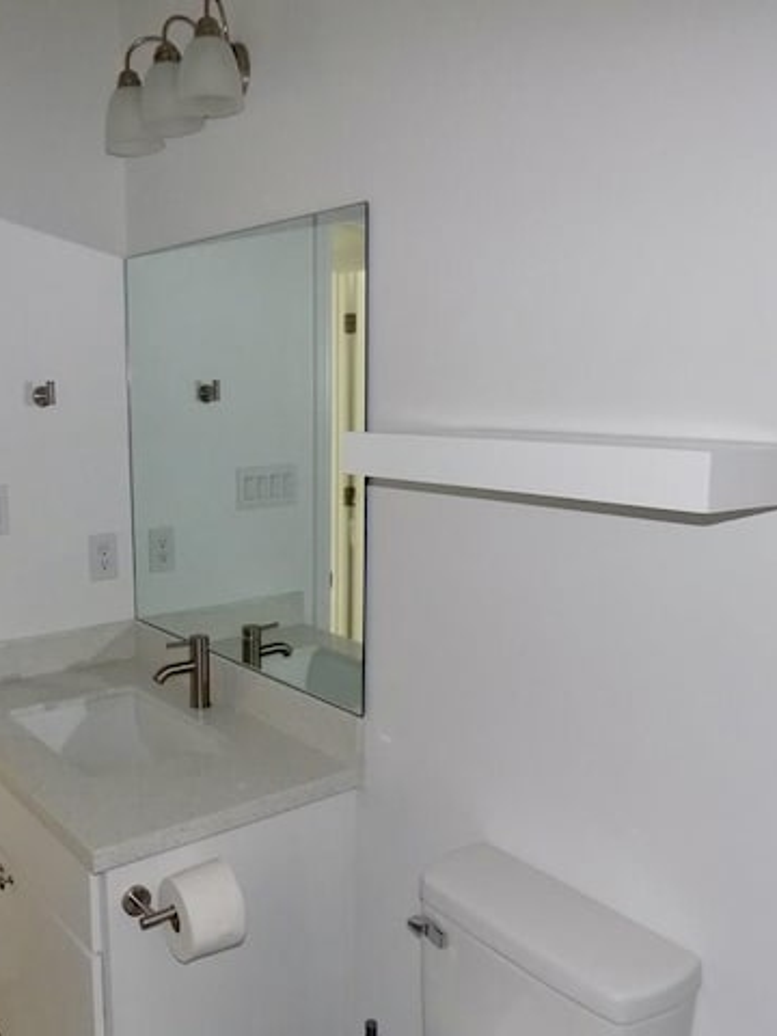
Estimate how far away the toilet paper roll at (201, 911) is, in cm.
145.2
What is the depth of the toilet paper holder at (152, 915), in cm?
149.3
